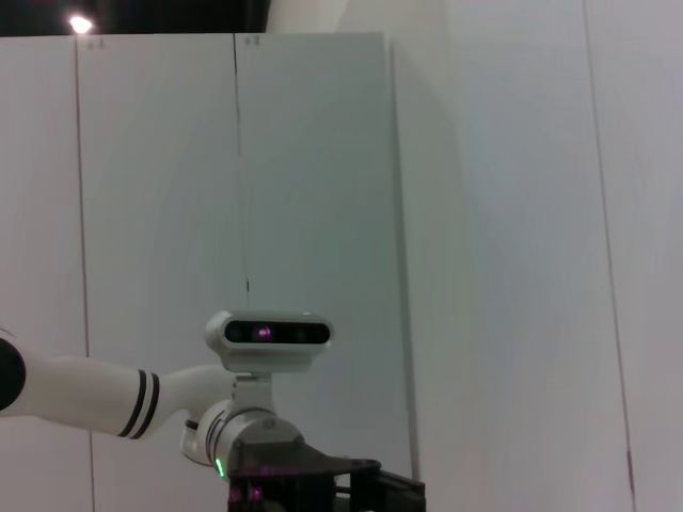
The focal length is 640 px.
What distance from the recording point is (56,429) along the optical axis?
1.345 metres

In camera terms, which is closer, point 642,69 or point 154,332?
point 642,69

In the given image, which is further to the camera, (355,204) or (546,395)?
(355,204)

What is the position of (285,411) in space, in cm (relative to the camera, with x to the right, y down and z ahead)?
(-13.7, 33.5, 141.4)

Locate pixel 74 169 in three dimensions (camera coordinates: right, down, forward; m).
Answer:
(-0.600, -0.195, 1.427)

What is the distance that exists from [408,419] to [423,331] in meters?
0.240

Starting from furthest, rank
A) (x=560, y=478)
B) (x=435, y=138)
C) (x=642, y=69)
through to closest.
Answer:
(x=435, y=138) > (x=560, y=478) > (x=642, y=69)

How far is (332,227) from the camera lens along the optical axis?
1.476m

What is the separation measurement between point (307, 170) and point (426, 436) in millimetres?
644

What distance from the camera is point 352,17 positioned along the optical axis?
5.867 ft

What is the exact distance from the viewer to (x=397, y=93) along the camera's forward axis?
1.431 metres

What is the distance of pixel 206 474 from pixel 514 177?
90.9cm

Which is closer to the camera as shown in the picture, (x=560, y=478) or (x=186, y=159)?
(x=560, y=478)

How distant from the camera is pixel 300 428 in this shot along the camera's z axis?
141.1cm

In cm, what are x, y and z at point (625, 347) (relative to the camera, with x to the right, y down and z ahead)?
(30.0, 9.7, 70.5)

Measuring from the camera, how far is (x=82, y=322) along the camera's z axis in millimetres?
1385

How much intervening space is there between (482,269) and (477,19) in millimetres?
390

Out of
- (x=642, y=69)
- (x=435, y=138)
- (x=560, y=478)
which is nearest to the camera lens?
(x=642, y=69)

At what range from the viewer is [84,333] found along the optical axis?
4.542ft

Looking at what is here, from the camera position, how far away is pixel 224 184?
146.6 centimetres

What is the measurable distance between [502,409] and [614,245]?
36.3cm

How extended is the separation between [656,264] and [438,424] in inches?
26.76

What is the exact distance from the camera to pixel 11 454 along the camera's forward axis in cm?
132.6
